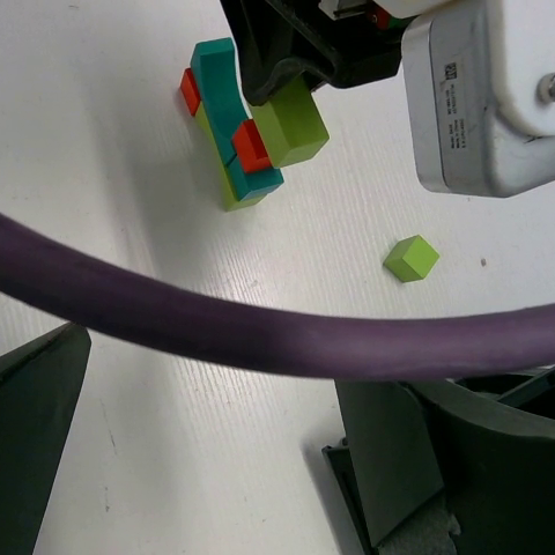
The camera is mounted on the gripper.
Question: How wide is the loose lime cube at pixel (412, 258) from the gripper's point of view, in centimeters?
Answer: About 3.4 cm, judging by the image.

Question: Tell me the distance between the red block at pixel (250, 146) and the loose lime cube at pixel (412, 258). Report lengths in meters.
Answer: Around 0.155 m.

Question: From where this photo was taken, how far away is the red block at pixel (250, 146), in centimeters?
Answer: The red block at pixel (250, 146) sits about 26.4 cm away.

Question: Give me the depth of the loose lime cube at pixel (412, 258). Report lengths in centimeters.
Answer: 33.5 cm or so.

